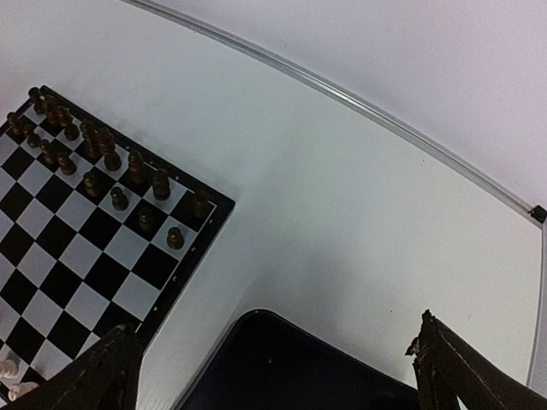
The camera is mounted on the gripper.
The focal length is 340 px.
Q: how much do we shift the wrist sideways to center the fingers on the board @ (66,265)
In m, please. Reply in plain English.
A: I need to move sideways to line up with the board @ (66,265), and the move is 0.186m to the left.
Q: How much more forward travel do the fingers need to be level with the board @ (66,265)? In m, please. Reply in plain English.
A: Along the tool axis, the board @ (66,265) sits beyond the tool tip by 0.131m.
Q: The pawn @ (118,199) — depth? In m, please. Reply in plain English.
A: The pawn @ (118,199) appears at a camera distance of 0.276m.
Q: In which lateral direction, left or right, does the pawn @ (118,199) sit relative to the gripper? Reply in plain English.
A: With the gripper as reference, the pawn @ (118,199) sits to the left.
